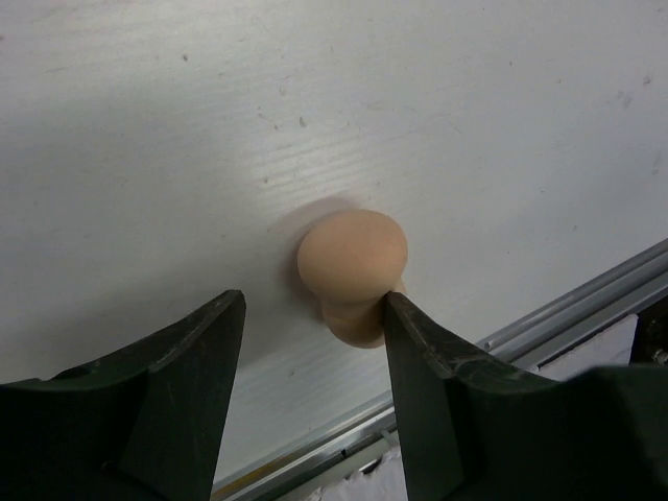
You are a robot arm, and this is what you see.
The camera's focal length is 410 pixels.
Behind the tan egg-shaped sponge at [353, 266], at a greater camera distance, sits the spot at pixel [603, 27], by five centimetres.
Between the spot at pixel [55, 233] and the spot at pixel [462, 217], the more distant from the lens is the spot at pixel [462, 217].
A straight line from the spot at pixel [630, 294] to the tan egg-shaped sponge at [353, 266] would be twenty-four centimetres long.
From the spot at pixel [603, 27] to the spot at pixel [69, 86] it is twenty-two centimetres.
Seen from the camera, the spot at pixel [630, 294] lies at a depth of twenty-seven centimetres.
